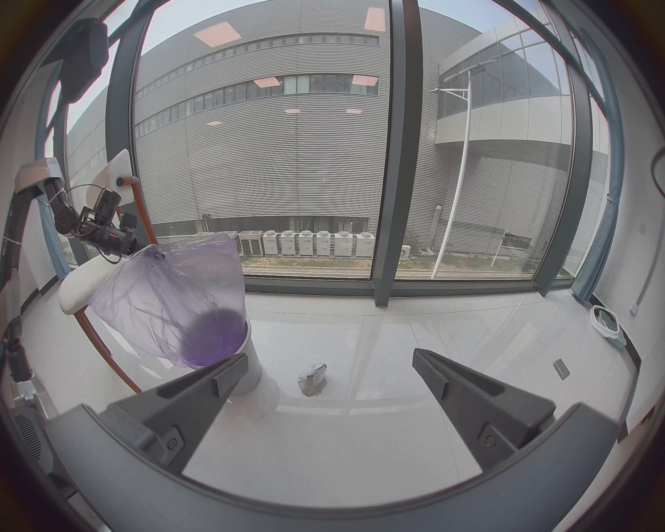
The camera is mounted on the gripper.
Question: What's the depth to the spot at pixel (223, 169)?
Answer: Approximately 71.9 cm.

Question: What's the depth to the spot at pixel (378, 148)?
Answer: Approximately 66.9 cm.

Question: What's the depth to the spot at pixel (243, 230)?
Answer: Approximately 88.8 cm.

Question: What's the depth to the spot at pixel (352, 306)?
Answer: Approximately 89.5 cm.

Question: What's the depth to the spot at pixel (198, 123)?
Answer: Approximately 58.6 cm.

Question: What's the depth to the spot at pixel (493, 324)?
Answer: Approximately 73.8 cm.

